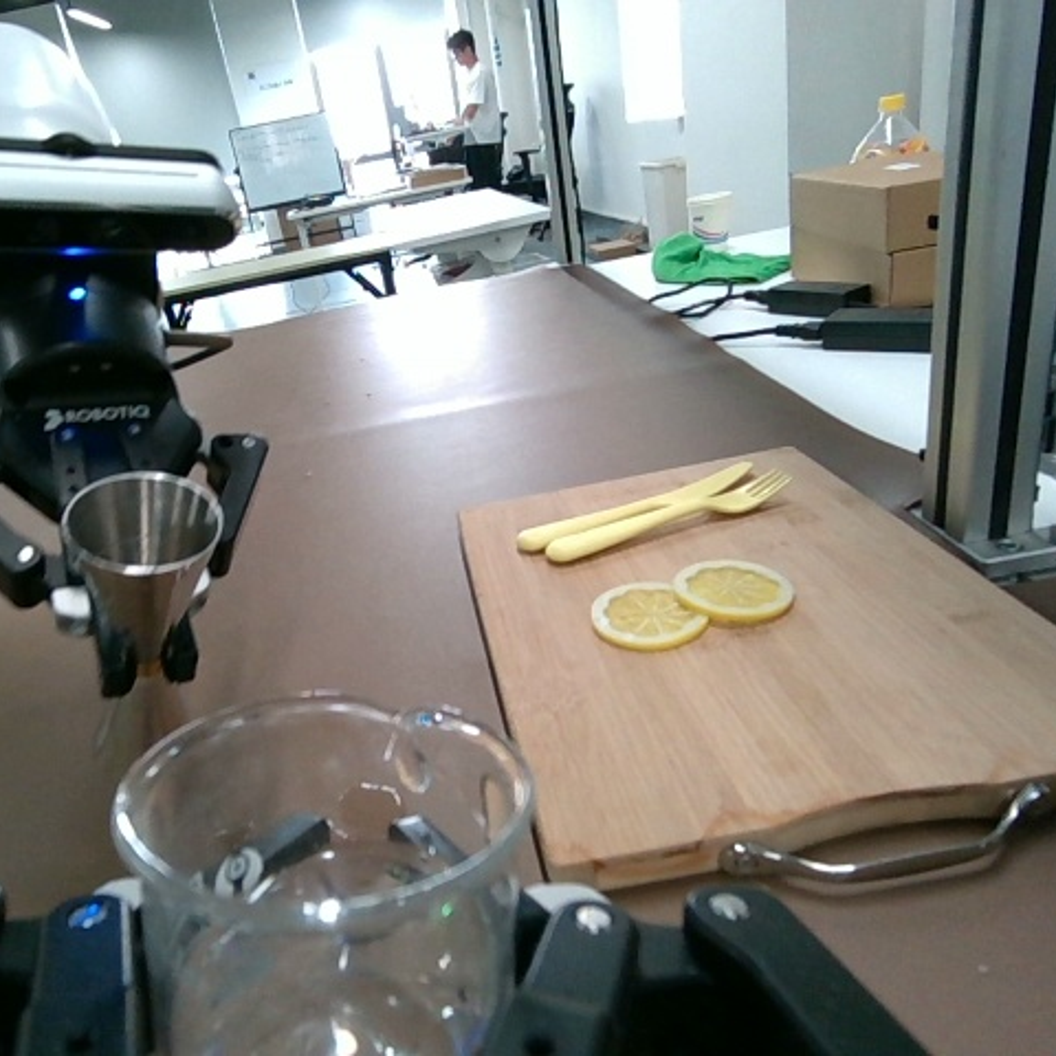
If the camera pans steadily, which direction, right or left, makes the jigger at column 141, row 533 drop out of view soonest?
right
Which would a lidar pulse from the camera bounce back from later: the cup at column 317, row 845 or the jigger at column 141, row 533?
the jigger
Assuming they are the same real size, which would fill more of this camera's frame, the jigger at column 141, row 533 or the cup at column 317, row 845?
the cup
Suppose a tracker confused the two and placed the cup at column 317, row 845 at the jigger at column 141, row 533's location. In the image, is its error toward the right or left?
left
